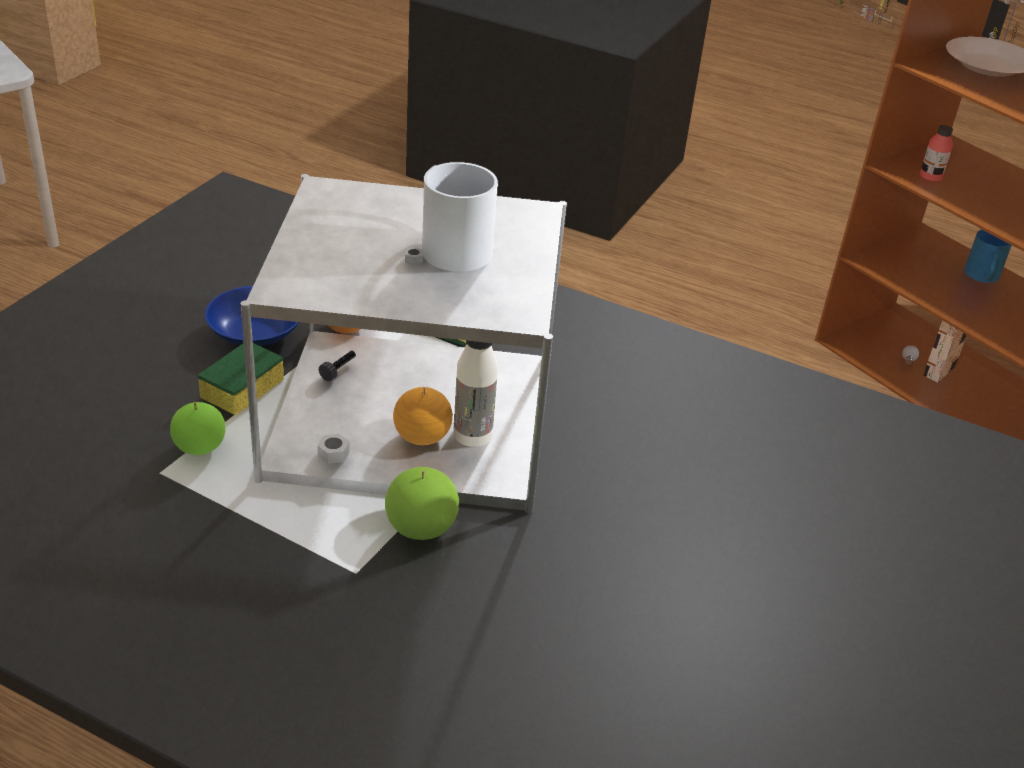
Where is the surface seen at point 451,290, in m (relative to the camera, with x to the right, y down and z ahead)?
(-0.064, -0.099, 1.293)

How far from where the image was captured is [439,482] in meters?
1.312

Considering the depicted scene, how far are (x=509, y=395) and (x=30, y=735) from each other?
1.047m

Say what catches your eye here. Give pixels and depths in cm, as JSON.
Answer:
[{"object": "nut", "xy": [413, 255], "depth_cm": 132.4}, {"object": "bolt", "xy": [332, 368], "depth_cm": 151.3}]

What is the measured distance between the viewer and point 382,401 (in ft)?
4.926

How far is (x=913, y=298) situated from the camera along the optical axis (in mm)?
2739

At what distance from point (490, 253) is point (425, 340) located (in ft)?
1.061

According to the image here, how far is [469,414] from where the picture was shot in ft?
4.649

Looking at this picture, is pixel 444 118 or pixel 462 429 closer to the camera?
pixel 462 429

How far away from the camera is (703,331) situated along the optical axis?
3011 mm

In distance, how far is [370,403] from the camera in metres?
1.497

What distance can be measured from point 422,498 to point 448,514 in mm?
36

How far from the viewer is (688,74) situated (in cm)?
346.4

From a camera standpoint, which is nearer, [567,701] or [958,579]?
[567,701]

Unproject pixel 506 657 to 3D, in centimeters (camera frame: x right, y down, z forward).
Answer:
(-0.6, 27.5, 122.1)

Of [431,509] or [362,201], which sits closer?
[431,509]

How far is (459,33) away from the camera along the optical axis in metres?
3.190

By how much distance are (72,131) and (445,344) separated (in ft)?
7.907
